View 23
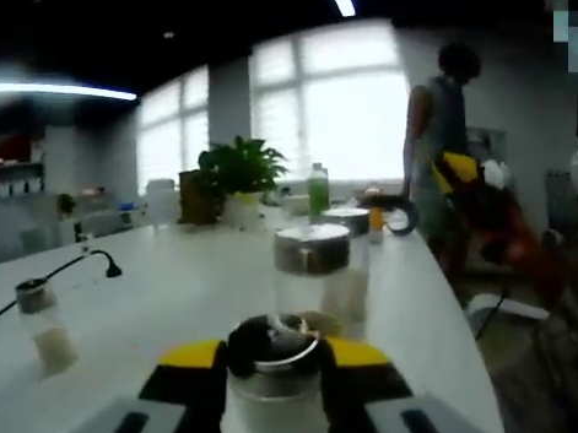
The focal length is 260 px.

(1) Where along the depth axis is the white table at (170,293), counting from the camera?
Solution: about 35.7 cm
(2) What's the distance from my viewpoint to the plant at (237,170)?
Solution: about 98.1 cm
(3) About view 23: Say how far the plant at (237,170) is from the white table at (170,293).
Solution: about 69.2 cm
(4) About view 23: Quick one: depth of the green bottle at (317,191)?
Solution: about 72.6 cm
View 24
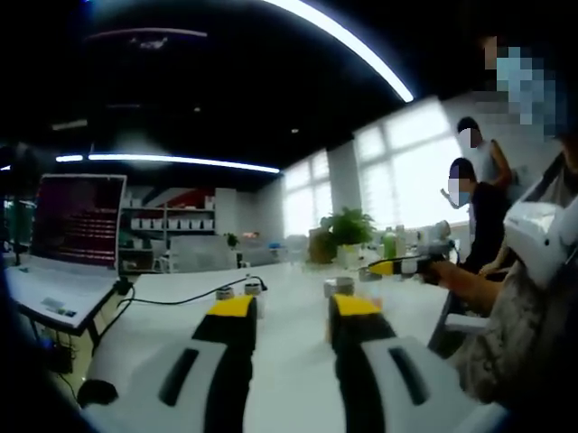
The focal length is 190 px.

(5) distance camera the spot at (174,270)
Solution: about 207.7 cm
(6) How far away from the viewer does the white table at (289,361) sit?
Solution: about 23.4 cm
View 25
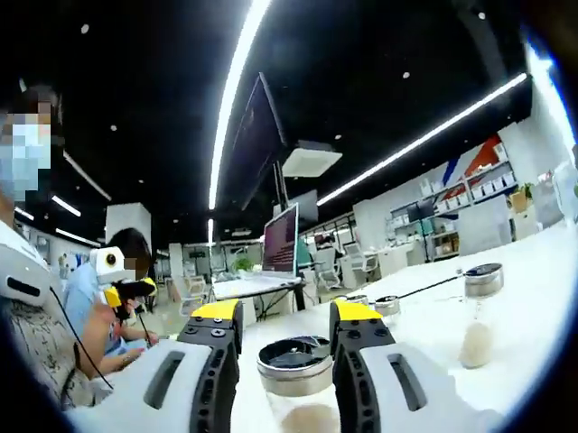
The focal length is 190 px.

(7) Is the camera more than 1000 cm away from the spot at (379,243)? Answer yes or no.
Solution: no
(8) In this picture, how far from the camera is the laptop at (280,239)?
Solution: about 71.5 cm
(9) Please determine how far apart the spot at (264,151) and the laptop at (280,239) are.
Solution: about 32.9 cm
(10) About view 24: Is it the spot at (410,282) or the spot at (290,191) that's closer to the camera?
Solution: the spot at (410,282)
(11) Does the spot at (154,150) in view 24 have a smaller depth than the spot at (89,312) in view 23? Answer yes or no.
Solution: no
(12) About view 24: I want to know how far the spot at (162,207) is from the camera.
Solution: about 422.5 cm
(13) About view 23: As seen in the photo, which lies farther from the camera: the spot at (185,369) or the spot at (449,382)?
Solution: the spot at (449,382)
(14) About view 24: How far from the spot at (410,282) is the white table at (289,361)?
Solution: about 53.6 cm
